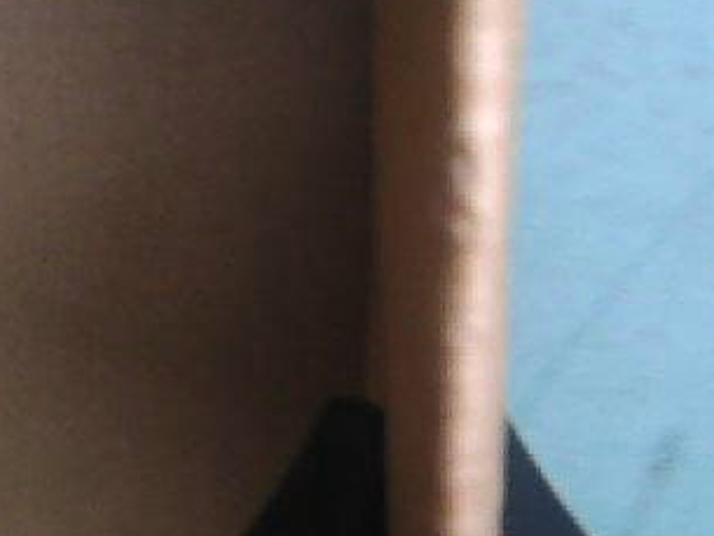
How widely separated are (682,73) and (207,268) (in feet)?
0.334

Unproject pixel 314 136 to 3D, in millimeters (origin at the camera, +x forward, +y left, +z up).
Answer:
(176, 6, 20)

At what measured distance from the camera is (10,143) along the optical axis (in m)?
0.173

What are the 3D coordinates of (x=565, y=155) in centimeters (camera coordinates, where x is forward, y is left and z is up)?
(21.8, -4.0, 2.1)

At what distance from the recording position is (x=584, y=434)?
22.7 cm

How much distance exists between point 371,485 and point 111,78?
9.4cm

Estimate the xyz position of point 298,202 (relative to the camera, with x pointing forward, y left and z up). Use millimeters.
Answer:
(178, 9, 10)

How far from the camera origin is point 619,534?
9.10 inches

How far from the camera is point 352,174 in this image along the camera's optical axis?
6.99 inches

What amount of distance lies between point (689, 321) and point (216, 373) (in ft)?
0.322

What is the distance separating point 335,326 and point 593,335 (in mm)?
64

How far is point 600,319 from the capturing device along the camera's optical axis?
0.224 m

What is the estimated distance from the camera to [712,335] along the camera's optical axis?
0.228 metres

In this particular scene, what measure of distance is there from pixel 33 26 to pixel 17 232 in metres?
0.031

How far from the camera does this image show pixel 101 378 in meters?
0.181

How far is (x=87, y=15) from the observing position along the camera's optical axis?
0.556 feet

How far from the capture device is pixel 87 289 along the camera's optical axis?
0.178m
